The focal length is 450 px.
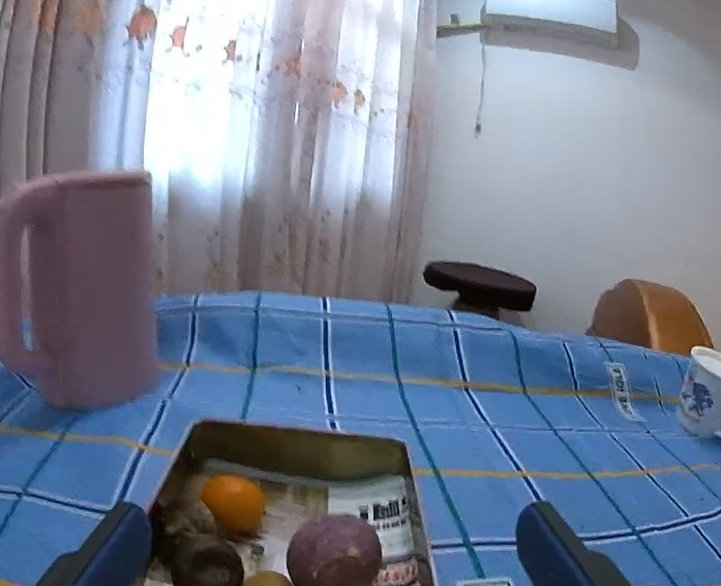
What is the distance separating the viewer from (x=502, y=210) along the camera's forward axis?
2548 millimetres

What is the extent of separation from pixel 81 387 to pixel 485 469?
36.1 cm

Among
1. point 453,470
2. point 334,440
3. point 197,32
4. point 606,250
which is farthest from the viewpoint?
point 606,250

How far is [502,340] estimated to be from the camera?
0.516 meters

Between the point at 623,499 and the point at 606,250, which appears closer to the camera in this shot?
the point at 623,499

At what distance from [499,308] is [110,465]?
7.259 feet

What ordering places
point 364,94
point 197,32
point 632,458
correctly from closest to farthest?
1. point 632,458
2. point 197,32
3. point 364,94

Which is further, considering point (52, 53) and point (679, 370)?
point (52, 53)

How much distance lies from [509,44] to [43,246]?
2796 mm

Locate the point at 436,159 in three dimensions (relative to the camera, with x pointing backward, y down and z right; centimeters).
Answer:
(-264.5, -83.8, 47.3)

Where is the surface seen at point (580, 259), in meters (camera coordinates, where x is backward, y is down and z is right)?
(-2.388, -0.244, 1.288)

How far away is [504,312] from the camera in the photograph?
7.911 feet

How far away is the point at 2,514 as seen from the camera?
0.191 meters

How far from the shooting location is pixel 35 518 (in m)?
0.198

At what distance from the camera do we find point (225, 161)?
1.282 metres

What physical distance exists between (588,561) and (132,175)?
0.395m

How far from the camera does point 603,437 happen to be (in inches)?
16.08

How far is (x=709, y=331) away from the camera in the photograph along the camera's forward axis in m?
2.060

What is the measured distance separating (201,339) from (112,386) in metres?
0.135

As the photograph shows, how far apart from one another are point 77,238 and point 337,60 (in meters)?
1.617

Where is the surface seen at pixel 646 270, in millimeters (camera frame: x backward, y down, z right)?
(-2207, -212, 1668)

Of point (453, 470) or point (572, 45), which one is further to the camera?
point (572, 45)

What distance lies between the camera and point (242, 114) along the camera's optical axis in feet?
4.284
